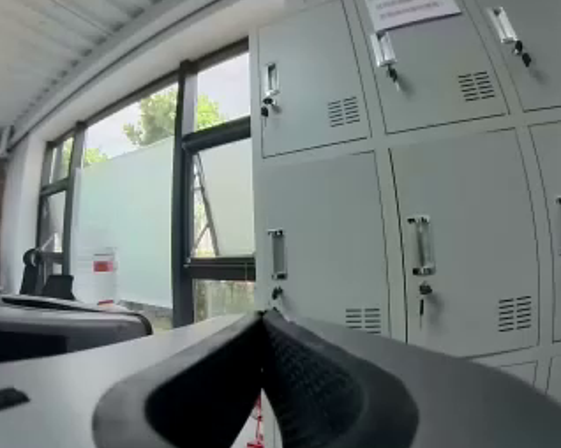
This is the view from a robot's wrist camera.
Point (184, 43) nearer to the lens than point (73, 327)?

No.

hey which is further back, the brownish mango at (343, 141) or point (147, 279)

I don't see any brownish mango in this image.

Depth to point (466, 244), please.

Approximately 44.3 centimetres.

